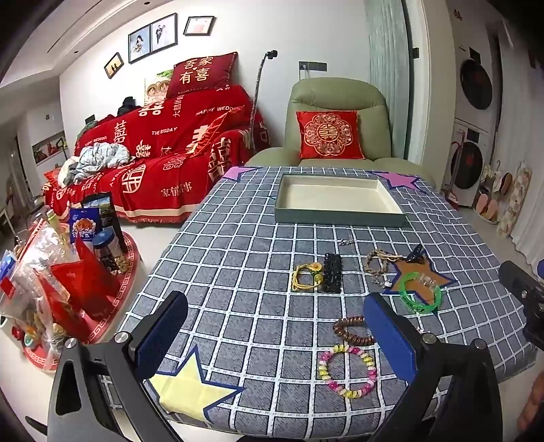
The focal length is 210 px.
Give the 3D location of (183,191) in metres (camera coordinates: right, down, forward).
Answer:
(-0.591, -0.268, 1.251)

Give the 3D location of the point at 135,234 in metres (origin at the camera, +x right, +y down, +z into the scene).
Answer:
(-1.102, 0.014, 1.408)

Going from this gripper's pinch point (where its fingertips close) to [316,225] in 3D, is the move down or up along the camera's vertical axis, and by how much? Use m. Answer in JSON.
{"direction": "up", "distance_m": 0.049}

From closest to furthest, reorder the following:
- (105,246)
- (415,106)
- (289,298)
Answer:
(289,298)
(105,246)
(415,106)

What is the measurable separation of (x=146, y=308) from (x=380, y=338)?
12.47 inches

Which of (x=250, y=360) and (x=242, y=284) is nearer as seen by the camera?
(x=250, y=360)

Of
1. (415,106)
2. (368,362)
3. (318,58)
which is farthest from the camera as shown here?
(318,58)

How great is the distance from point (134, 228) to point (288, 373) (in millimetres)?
1759

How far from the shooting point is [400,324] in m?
0.072

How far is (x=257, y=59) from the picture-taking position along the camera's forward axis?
57.02 inches

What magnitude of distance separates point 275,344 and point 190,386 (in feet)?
0.382

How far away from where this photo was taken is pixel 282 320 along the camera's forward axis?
0.258 m

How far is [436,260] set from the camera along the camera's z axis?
0.318 m

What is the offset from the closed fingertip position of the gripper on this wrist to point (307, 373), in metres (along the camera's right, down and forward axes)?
(0.037, 0.124, 0.065)

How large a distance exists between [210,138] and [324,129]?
2.361ft

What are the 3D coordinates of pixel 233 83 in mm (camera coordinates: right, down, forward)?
(-384, -1406, 1589)

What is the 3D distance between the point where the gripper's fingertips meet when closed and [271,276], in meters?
0.196

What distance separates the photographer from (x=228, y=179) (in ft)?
2.172

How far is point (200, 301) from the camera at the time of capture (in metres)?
0.283

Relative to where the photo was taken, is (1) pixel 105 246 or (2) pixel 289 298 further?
(1) pixel 105 246

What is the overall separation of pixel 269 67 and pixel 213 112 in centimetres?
68.4

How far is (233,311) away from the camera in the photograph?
0.890 ft

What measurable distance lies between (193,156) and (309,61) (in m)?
1.386

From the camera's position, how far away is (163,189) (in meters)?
1.254

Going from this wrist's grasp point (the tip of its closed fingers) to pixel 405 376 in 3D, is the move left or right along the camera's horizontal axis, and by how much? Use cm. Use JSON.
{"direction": "right", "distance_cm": 5.0}

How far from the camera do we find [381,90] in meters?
1.258

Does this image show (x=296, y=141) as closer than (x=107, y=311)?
No
